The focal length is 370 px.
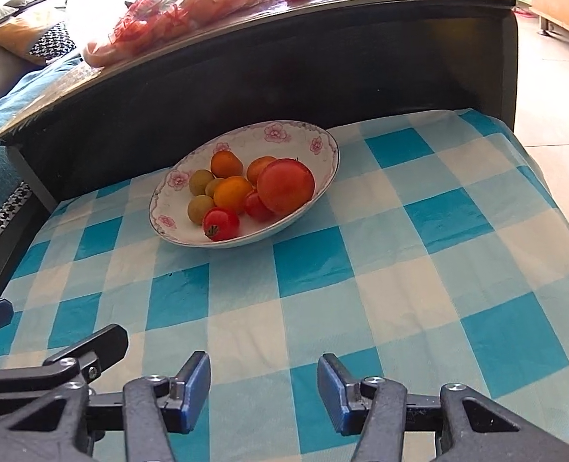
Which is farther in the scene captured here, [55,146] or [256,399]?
[55,146]

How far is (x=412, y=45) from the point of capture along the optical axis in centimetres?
33.8

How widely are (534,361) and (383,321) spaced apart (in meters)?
0.103

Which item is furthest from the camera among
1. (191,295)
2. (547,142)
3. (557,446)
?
(547,142)

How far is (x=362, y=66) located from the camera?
360 millimetres

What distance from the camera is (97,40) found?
0.348 metres

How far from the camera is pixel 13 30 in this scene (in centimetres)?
100.2

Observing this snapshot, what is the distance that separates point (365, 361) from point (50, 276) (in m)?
0.350

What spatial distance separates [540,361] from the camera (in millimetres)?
175

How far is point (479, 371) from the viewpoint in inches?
7.35

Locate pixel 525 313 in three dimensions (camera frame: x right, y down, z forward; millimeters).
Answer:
(155, 48, 199)

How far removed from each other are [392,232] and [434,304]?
7.4cm

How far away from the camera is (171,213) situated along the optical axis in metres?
0.353

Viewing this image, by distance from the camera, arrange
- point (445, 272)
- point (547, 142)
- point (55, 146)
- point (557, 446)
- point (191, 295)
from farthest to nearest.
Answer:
point (547, 142)
point (55, 146)
point (191, 295)
point (445, 272)
point (557, 446)

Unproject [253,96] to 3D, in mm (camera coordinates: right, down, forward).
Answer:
(-32, -147, 388)

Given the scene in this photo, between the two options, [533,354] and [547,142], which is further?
[547,142]

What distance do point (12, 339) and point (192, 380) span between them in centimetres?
33.2

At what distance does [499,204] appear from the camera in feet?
0.874

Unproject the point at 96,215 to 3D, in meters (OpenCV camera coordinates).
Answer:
(-0.234, -0.024, 0.426)

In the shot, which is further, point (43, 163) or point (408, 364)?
point (43, 163)

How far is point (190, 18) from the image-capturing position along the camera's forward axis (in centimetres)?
34.7

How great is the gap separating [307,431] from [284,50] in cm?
33.7

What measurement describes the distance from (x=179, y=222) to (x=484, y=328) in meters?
0.275
